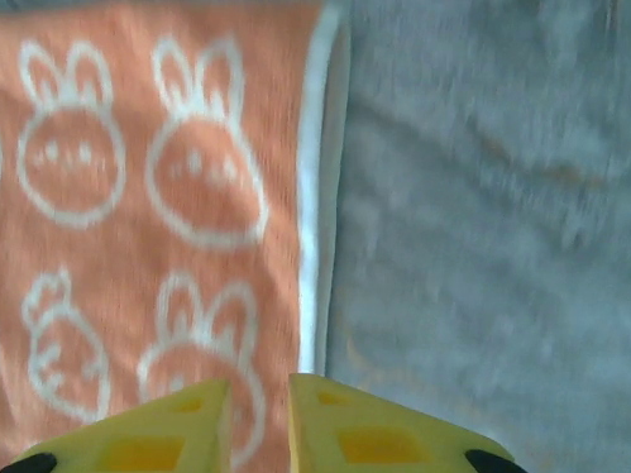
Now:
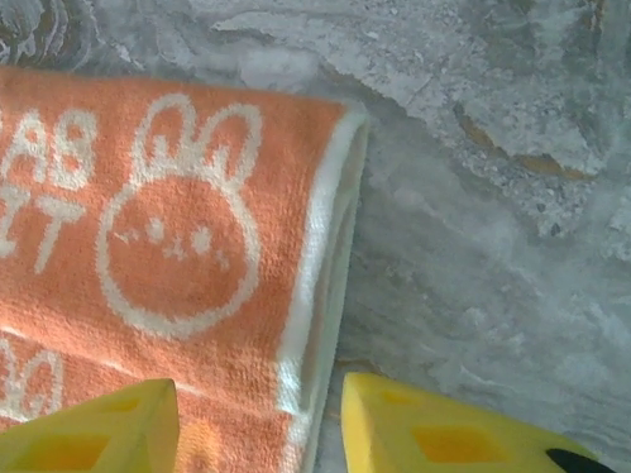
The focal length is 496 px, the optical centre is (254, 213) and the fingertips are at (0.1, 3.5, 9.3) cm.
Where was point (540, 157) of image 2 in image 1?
[560, 167]
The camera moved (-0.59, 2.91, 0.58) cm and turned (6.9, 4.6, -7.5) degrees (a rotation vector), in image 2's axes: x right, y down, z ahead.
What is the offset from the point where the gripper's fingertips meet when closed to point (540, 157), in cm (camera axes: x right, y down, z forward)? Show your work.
Same point in image 1: (560, 167)
Lens distortion: small
With the camera's turn undone = (560, 167) rotated by (-6.9, -4.6, 7.5) degrees = (507, 263)
Disparity in y = 263 - 157 = 106 px
Pixels from centre = 263 - 213 = 50 px
Depth = (focal length * move down - pixels from centre * move ahead) / disparity = (496 * 2.91 - 50 * 0.58) / 106 = (1443.36 - 29) / 106 = 1414.36 / 106 = 13.3 cm
Right of the camera = (x - centre x) * depth / focal length = (540 - 254) * 13.3 / 496 = 7.7 cm
Down from the camera = (y - centre y) * depth / focal length = (157 - 213) * 13.3 / 496 = -1.5 cm
Offset = (right, down, depth) - fingertips = (7.7, -1.5, 13.3) - (0.1, 3.5, 9.3) = (7.6, -5.0, 4.0) cm
Between the fingers? no
